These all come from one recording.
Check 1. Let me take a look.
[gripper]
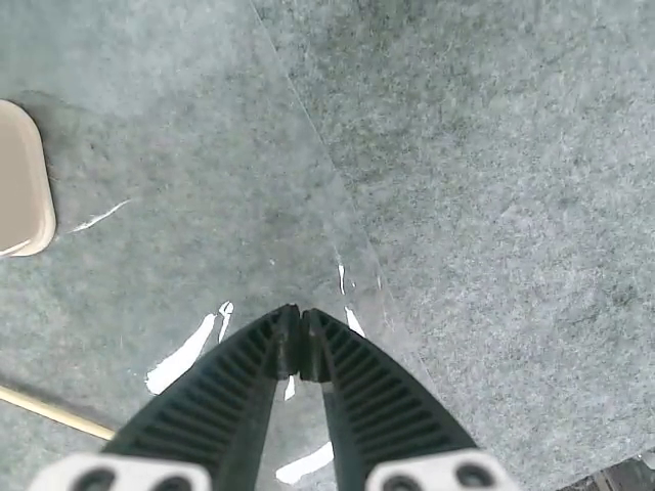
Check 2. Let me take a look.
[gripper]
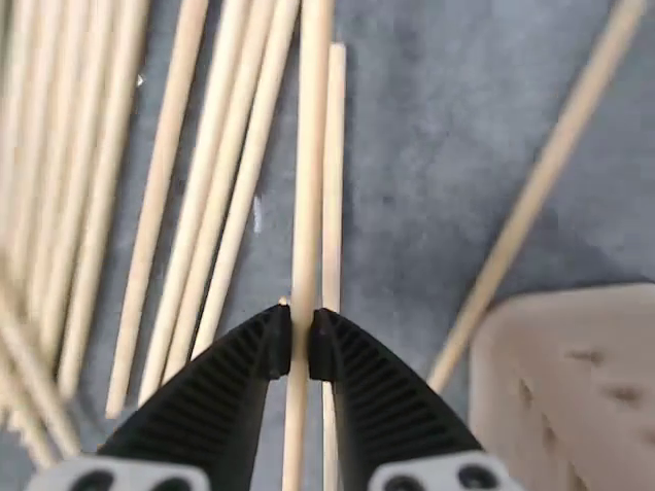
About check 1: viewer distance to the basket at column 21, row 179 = 21.0 cm
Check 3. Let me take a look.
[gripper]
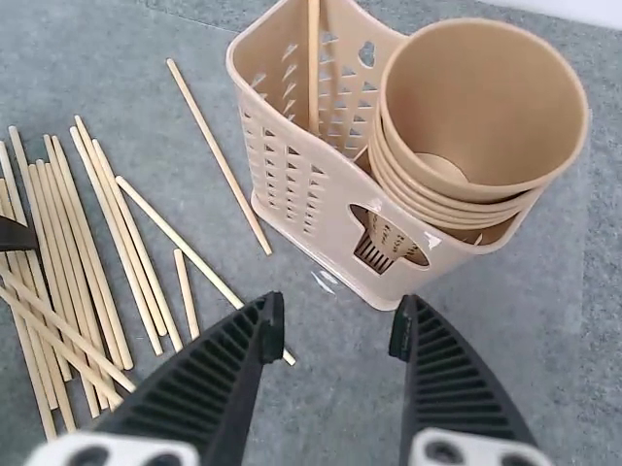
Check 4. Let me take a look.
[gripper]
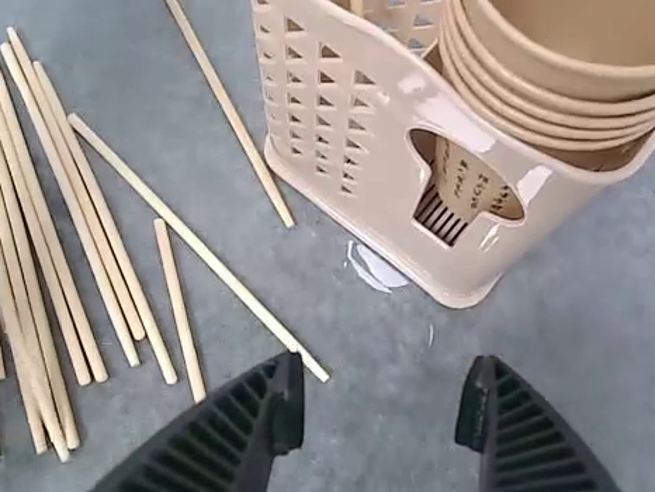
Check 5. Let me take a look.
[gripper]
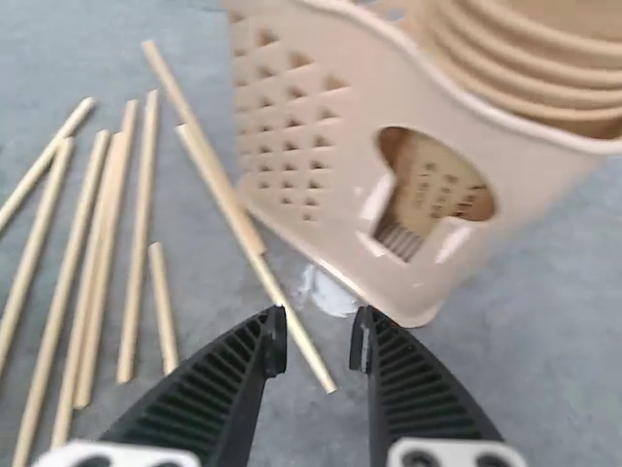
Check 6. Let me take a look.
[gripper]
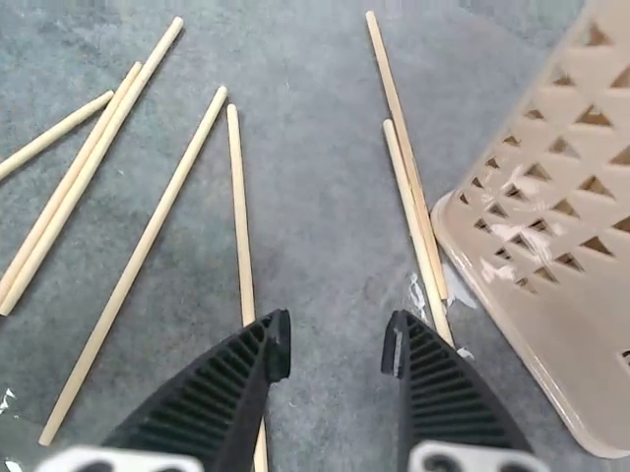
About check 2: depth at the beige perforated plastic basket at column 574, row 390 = 12.1 cm
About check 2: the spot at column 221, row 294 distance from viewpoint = 15.4 cm
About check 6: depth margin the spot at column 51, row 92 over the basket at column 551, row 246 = 7.2 cm
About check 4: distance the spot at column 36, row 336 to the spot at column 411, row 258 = 18.7 cm
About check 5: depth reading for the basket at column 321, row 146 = 18.4 cm
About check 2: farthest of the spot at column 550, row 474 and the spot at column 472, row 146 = The spot at column 472, row 146
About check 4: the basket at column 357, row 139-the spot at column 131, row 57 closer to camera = The basket at column 357, row 139
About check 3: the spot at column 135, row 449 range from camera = 7.2 cm
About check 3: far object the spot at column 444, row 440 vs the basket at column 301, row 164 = The basket at column 301, row 164
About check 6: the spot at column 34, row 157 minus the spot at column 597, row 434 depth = 3.0 cm
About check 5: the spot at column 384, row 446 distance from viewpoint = 7.8 cm
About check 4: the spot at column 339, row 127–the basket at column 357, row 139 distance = 0.9 cm
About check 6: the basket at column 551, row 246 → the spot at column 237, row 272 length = 13.6 cm
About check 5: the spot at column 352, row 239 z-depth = 22.8 cm
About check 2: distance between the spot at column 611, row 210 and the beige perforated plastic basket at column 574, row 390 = 6.2 cm
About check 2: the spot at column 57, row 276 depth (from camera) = 15.1 cm
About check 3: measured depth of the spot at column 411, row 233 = 19.1 cm
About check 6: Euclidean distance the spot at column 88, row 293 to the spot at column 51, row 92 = 11.6 cm
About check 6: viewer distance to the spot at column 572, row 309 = 17.2 cm
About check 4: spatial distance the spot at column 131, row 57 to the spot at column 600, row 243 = 28.2 cm
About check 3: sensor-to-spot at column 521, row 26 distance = 43.4 cm
